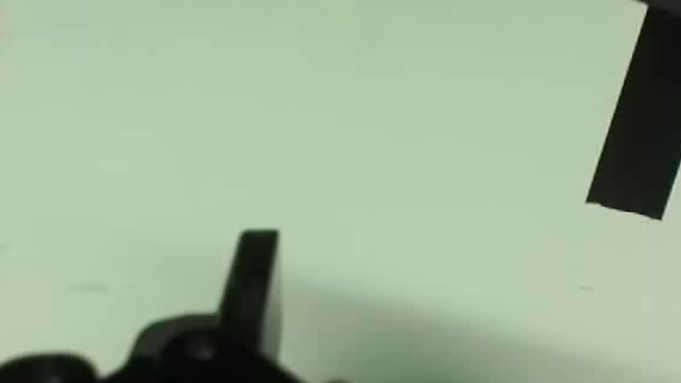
Q: Depth of pixel (292,324) from the viewer, in centimetres? No need to be exact. Return JSON.
A: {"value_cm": 47}
Q: Pixel (216,63) to pixel (628,238), how far, in centimetres? No need to be exact. Return JSON.
A: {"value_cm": 25}
Q: Estimate depth: pixel (629,29). Report lengths in centimetres. No need to be exact. Return JSON.
A: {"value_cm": 46}
Q: From the viewpoint of this shot, is pixel (628,238) under 21 cm away? Return JSON.
A: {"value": false}
Q: how far is it pixel (292,324) to pixel (629,29)
Report lengths in centimetres. No need to be exact. Return JSON.
A: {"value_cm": 24}
Q: Find the distance between pixel (338,38) and pixel (600,61). Report lengths in centimetres. No need to be exact. Return JSON.
A: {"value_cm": 14}
Q: What's the camera depth reading for pixel (570,148), in centimetres? No need to be exact. Return JSON.
A: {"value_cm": 47}
